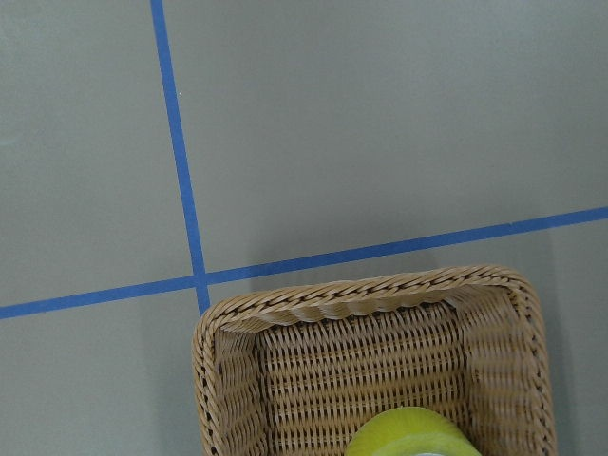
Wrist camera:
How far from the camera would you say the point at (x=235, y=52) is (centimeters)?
37.8

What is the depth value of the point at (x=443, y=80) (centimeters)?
38.1

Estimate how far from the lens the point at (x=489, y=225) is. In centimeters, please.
38.0

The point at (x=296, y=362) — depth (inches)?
14.3

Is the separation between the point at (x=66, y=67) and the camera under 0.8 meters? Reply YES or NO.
YES

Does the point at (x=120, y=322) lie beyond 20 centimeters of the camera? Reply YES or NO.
YES

